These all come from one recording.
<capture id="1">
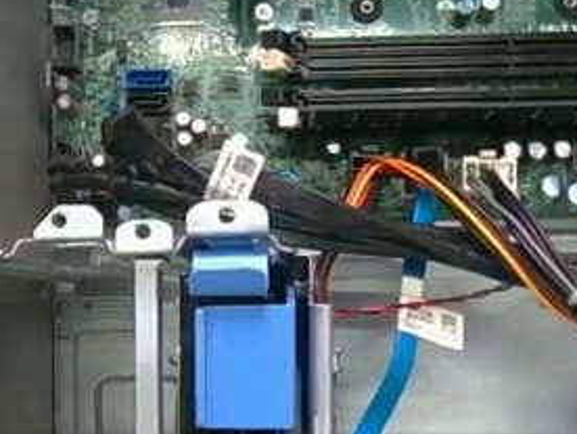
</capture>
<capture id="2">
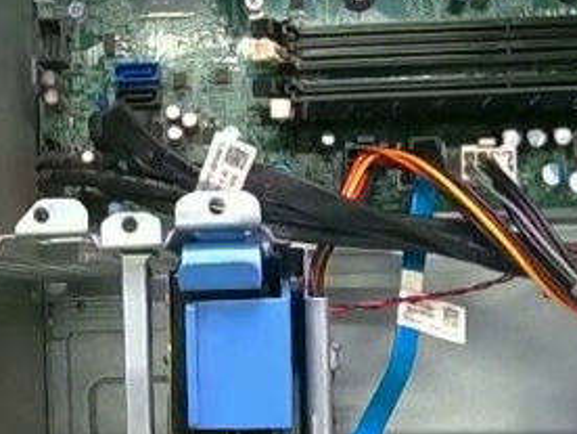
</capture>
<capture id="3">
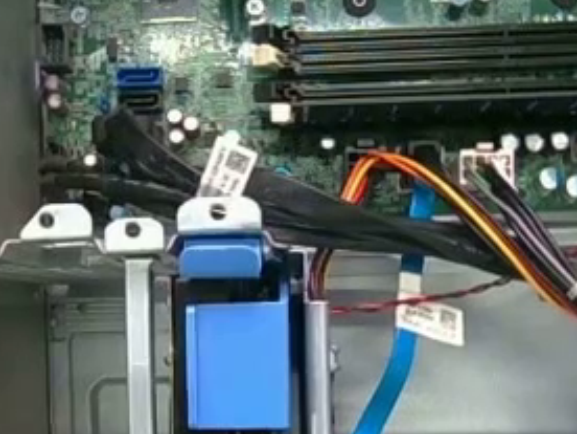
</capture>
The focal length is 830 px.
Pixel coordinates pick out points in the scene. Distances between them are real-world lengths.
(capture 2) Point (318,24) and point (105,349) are 14.7 cm apart.
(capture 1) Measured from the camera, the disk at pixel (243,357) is 17.4 cm away.
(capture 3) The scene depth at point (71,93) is 31.7 cm.
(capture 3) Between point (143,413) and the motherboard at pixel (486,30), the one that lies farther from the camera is the motherboard at pixel (486,30).
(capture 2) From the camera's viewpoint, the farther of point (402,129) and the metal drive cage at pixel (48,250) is point (402,129).
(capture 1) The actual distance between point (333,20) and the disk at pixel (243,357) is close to 18.7 cm.
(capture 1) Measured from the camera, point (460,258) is 26.6 cm away.
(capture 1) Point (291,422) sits 17.3 cm from the camera.
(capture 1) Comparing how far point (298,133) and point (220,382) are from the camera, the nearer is point (220,382).
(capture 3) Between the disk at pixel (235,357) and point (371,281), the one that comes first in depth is the disk at pixel (235,357).
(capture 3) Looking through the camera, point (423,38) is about 31.5 cm away.
